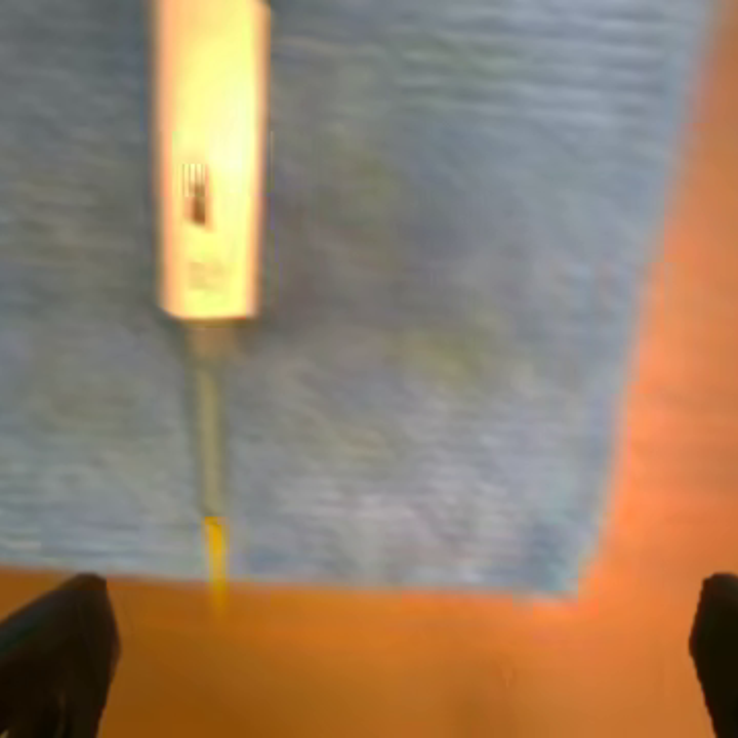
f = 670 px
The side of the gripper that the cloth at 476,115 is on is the right.
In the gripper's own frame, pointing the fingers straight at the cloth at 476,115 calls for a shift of 1.9 cm right and 5.0 cm up.
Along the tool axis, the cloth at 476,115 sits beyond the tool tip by 18.6 cm.
